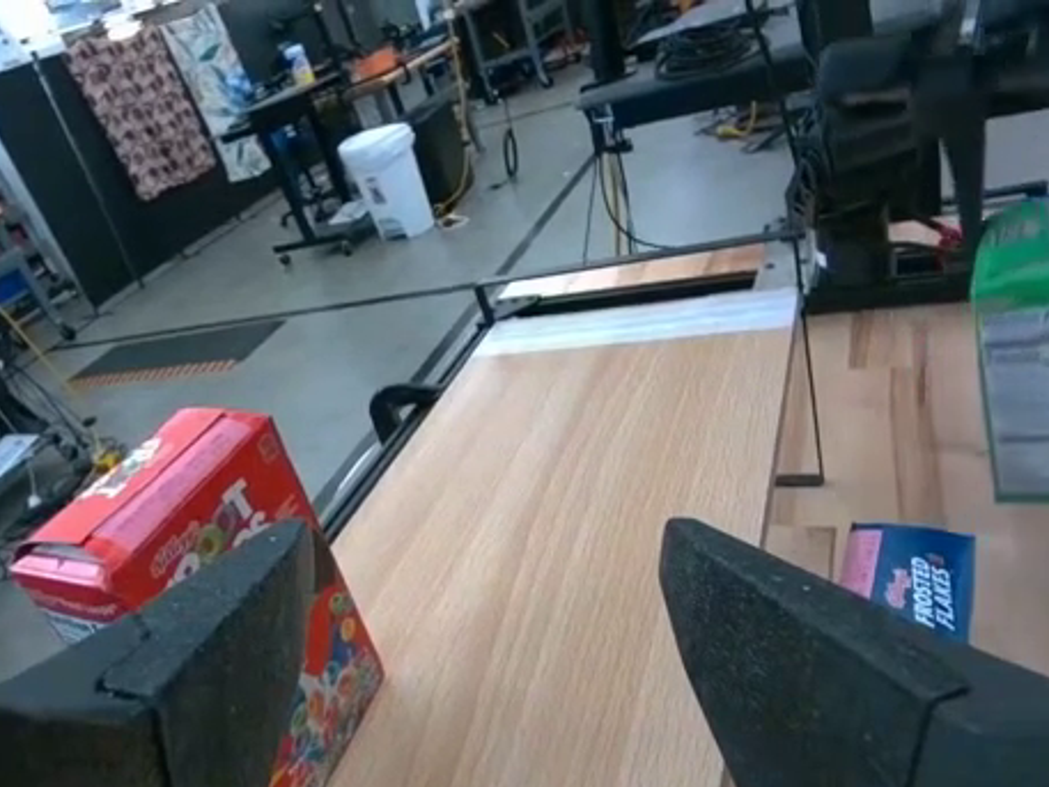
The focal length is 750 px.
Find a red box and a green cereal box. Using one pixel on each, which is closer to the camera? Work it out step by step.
Red box: at (203, 485), depth ≈ 20.5 cm
Green cereal box: at (1036, 267), depth ≈ 30.4 cm
Compare the depths: 20.5 < 30.4
Closer: red box
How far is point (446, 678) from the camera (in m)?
0.274
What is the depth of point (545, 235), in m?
3.590
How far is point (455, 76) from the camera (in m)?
4.711
